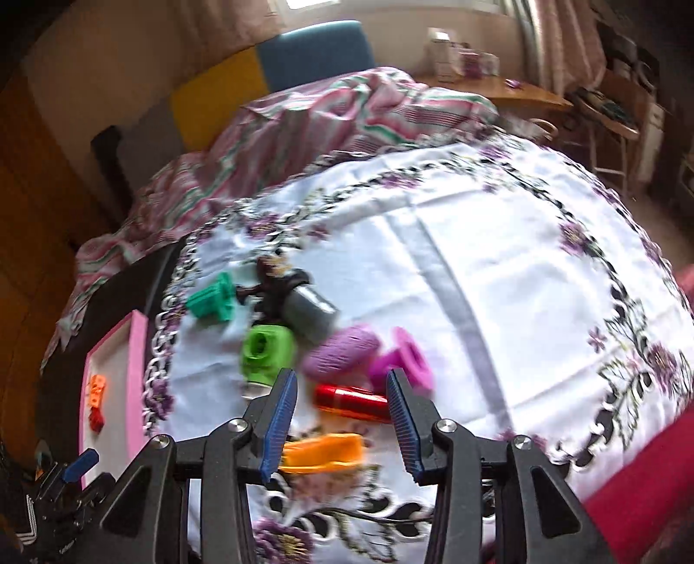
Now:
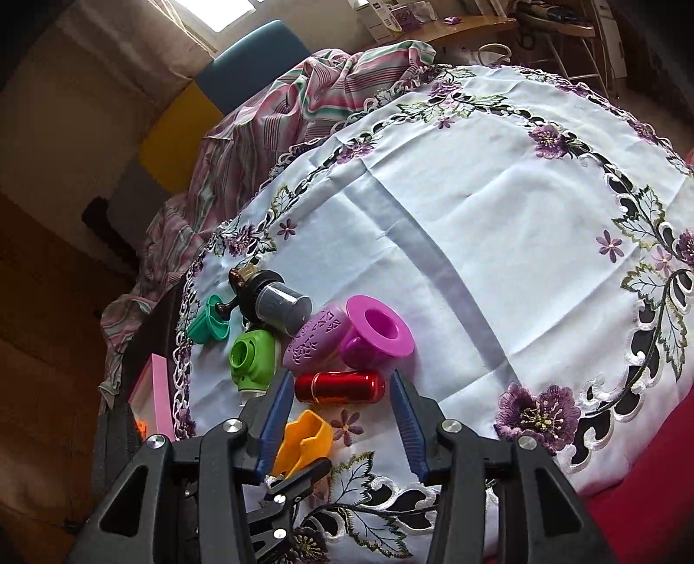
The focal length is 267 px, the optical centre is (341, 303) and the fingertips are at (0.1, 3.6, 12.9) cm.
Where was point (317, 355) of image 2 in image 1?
[345, 368]
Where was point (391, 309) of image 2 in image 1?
[419, 346]
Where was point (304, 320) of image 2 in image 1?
[333, 330]
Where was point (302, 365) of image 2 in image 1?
[327, 374]
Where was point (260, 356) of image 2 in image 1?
[280, 354]
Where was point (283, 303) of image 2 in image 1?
[317, 309]
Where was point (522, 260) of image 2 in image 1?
[530, 332]
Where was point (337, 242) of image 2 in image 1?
[370, 264]
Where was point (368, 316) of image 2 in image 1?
[407, 346]
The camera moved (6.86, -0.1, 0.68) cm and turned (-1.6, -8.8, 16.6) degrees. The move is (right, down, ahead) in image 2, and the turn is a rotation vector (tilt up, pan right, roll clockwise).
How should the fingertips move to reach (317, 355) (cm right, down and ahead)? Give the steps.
In image 1: (345, 368)
Lens distortion: small
With the camera's turn undone = (345, 368) rotated by (1.6, 8.8, -16.6) degrees = (403, 352)
Shift in x = 403 - 317 = 86 px
Pixels from centre = 403 - 341 = 62 px
Depth = (focal length × move right - pixels from centre × move ahead) / shift = (267 × 6.86 - 62 × 0.68) / 86 = (1831.62 - 42.16) / 86 = 1789.46 / 86 = 20.8 cm
Right of the camera = (x - centre x) × depth / focal length = (317 - 341) × 20.8 / 267 = -1.9 cm
Down from the camera = (y - centre y) × depth / focal length = (355 - 303) × 20.8 / 267 = 4.1 cm
Offset = (right, down, depth) - fingertips = (-1.9, 4.1, 20.8) - (0.1, 3.6, 12.9) = (-2.0, 0.5, 7.9) cm
Between the fingers? no
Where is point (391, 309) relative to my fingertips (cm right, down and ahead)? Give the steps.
In image 1: (419, 346)
Lens distortion: small
With the camera's turn undone = (419, 346) rotated by (1.6, 8.8, -16.6) degrees = (474, 309)
Shift in x = 474 - 391 = 83 px
Pixels from centre = 474 - 341 = 133 px
Depth = (focal length × move right - pixels from centre × move ahead) / shift = (267 × 6.86 - 133 × 0.68) / 83 = (1831.62 - 90.44) / 83 = 1741.18 / 83 = 21.0 cm
Right of the camera = (x - centre x) × depth / focal length = (391 - 341) × 21.0 / 267 = 3.9 cm
Down from the camera = (y - centre y) × depth / focal length = (309 - 303) × 21.0 / 267 = 0.5 cm
Offset = (right, down, depth) - fingertips = (3.9, 0.5, 21.0) - (0.1, 3.6, 12.9) = (3.8, -3.1, 8.1) cm
Between the fingers? no
